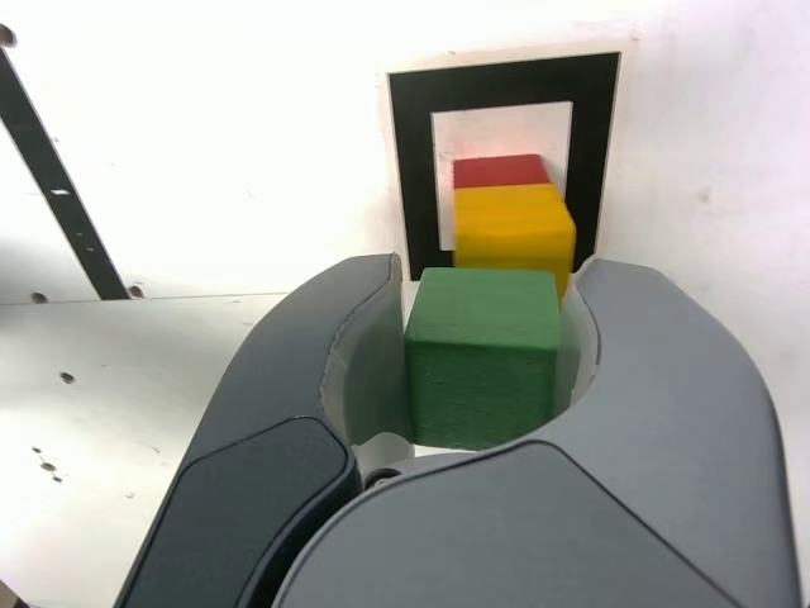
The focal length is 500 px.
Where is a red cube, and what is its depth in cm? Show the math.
Location: (500, 171)
Opposite edges: (453, 173), (547, 168)
Size in the image = √((547 − 453)² + (173 − 168)²) = 94 px
Physical size ≈ 4.2 cm
Distance from the camera = focal length × physical size / size in the image = 500 × 4.2 / 94 = 22.3 cm
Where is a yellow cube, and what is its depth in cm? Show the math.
Location: (514, 233)
Opposite edges: (454, 242), (573, 242)
Size in the image = 573 − 454 = 119 px
Physical size ≈ 4.0 cm
Distance from the camera = focal length × physical size / size in the image = 500 × 4.0 / 119 = 16.8 cm
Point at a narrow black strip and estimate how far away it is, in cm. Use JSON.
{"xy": [49, 190], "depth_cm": 25.7}
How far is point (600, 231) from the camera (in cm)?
24.8
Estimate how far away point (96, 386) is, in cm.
34.0
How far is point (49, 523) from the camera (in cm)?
45.0
